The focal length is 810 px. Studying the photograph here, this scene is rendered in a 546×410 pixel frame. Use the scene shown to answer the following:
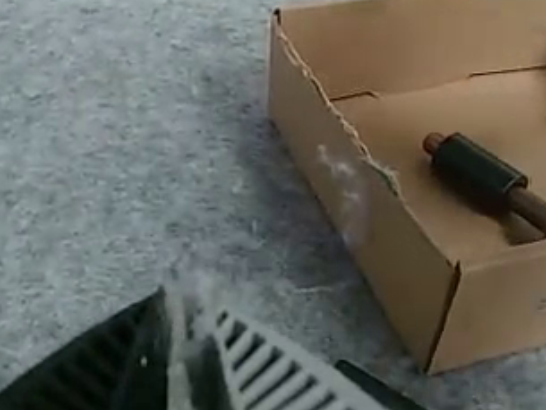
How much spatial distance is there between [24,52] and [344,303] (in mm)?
213

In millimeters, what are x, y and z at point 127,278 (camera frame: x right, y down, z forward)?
(-51, 26, 284)

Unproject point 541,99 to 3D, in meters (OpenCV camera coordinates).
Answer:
(0.122, -0.048, 0.381)

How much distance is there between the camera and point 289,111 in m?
0.332

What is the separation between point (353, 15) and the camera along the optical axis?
34.1cm

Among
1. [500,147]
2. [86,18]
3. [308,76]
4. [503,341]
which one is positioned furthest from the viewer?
[86,18]

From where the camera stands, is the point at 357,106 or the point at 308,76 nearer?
the point at 308,76

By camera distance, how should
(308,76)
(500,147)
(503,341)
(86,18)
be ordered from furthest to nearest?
(86,18), (500,147), (308,76), (503,341)

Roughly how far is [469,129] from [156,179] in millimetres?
140

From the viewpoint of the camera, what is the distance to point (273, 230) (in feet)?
1.011

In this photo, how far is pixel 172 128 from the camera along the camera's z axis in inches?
13.87

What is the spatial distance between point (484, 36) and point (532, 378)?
0.171 meters

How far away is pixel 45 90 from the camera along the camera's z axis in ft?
1.209

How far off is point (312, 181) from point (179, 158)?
0.058 m

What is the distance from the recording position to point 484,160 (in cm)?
32.0

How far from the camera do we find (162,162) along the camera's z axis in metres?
0.335

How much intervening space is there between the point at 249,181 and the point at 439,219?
0.076 metres

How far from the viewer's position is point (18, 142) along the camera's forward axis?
13.31 inches

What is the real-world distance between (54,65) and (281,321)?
0.188 m

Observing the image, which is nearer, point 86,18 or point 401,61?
point 401,61

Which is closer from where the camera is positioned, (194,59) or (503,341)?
(503,341)

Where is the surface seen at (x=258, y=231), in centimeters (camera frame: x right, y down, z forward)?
(-0.5, 1.0, 30.7)

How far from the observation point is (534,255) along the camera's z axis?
235 mm
